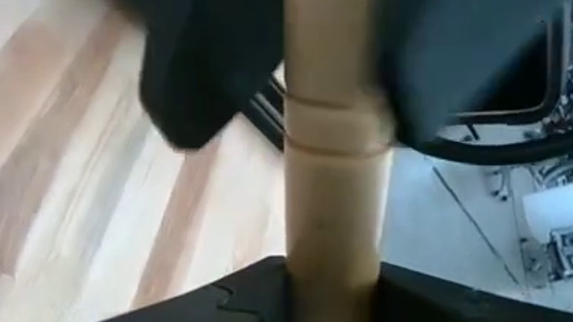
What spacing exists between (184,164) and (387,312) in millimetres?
404

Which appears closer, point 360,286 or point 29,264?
point 360,286

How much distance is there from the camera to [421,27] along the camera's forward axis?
6.8 cm

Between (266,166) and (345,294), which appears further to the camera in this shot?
(266,166)

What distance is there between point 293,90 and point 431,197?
3.698 m

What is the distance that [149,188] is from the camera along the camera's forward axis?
16.73 inches

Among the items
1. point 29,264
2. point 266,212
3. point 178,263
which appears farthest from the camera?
point 266,212

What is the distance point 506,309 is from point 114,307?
344mm

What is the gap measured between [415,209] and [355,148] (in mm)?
3330

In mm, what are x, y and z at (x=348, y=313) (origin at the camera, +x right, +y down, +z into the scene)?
(11, 28, 88)

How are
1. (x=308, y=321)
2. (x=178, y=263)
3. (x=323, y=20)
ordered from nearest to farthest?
(x=323, y=20), (x=308, y=321), (x=178, y=263)

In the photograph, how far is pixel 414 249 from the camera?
10.037 ft

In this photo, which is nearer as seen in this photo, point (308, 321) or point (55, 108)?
point (308, 321)

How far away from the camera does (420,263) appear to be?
10.046ft

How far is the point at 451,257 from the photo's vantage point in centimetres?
353.0

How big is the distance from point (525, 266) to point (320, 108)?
19.194ft

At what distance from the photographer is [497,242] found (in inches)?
181.88

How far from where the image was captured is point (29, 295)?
12.24 inches

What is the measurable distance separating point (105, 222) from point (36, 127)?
8.6 cm

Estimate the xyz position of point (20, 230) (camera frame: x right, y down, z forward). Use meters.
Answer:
(-0.179, 0.047, 0.322)

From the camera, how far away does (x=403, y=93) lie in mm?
73

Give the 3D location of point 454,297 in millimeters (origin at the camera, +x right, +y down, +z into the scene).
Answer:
(25, 20, 72)

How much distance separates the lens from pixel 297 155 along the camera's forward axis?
0.258ft
